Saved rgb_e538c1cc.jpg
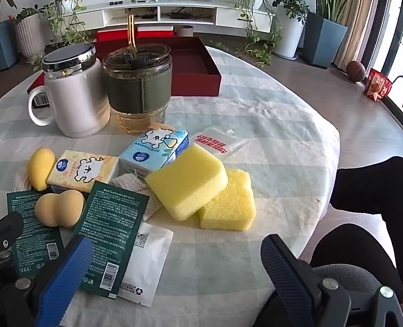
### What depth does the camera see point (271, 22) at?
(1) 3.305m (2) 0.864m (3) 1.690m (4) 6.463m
3

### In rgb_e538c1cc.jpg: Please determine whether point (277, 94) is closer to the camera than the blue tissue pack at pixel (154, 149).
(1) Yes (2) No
2

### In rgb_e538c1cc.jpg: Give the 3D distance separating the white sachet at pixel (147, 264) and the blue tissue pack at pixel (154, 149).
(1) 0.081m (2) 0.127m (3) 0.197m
2

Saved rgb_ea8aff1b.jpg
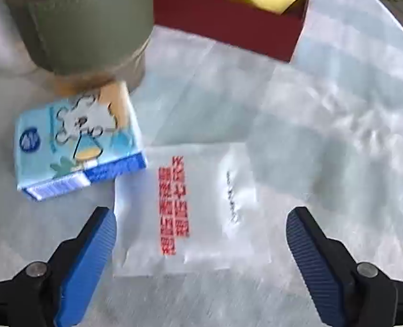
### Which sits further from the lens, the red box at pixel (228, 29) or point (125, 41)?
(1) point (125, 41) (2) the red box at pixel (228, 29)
2

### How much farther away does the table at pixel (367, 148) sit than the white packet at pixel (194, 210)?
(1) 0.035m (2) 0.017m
1

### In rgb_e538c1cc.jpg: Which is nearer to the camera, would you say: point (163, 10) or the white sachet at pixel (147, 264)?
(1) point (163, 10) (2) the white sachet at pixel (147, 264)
2

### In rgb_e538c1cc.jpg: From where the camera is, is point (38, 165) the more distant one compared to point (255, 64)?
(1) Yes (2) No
2

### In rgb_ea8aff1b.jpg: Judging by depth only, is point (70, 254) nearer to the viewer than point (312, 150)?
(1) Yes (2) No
1

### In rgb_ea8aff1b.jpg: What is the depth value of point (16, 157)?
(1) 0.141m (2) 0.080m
1

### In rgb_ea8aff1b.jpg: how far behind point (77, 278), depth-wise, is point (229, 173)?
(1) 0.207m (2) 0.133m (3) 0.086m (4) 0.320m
3

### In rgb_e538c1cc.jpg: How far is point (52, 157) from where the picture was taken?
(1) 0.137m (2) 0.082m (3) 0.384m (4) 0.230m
4

